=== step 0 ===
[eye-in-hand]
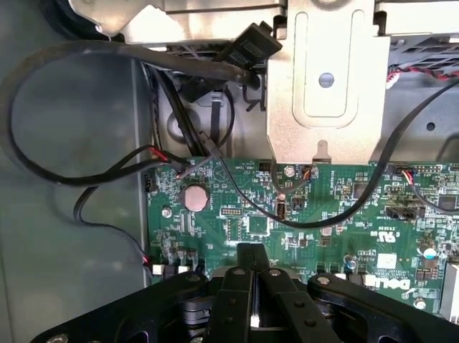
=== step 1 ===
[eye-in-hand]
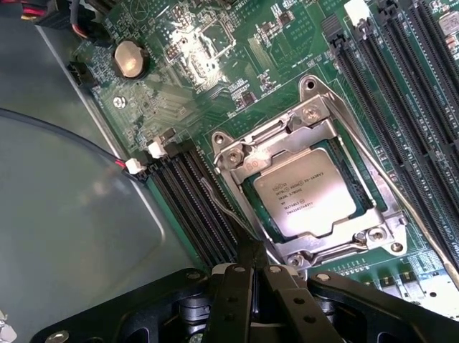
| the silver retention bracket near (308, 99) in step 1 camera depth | 5.3 inches |
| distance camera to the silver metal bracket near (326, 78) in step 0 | 4.6 inches |
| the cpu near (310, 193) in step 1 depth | 5.8 inches |
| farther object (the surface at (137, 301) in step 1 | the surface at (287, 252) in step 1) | The surface at (287, 252) in step 1 |
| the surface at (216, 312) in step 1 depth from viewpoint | 3.2 inches |
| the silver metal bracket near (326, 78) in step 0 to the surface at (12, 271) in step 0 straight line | 5.9 inches |
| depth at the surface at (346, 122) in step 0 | 4.7 inches |
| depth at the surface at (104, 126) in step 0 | 6.9 inches |
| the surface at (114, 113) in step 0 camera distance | 7.3 inches |
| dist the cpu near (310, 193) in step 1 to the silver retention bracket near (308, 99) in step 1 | 1.9 inches |
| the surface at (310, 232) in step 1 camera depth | 6.0 inches |
